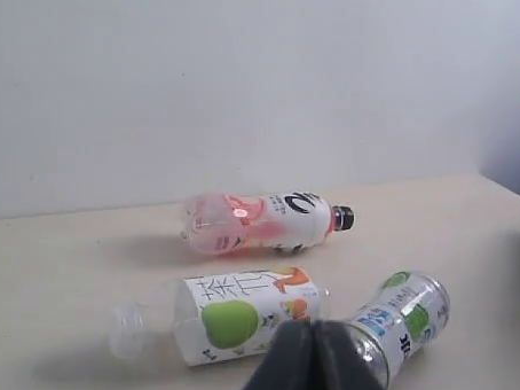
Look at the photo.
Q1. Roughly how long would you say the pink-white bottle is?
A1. 0.21 m

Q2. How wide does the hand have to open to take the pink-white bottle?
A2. 0.06 m

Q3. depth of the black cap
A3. 0.68 m

